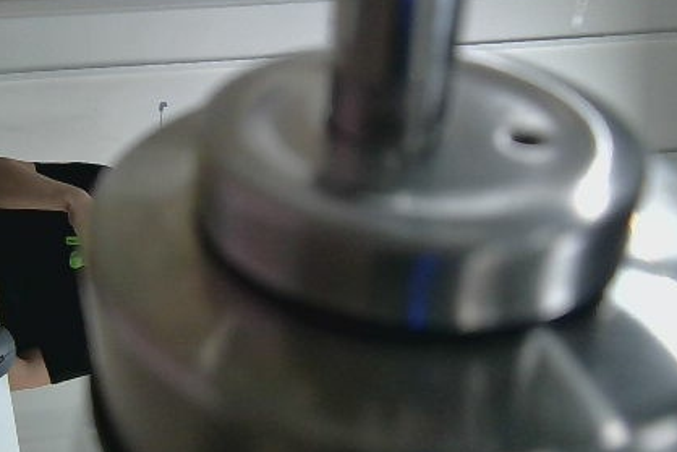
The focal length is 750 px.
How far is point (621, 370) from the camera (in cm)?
15.5
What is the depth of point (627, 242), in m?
0.175
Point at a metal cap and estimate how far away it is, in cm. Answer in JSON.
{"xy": [499, 230], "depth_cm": 15.1}
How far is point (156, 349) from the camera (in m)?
0.150
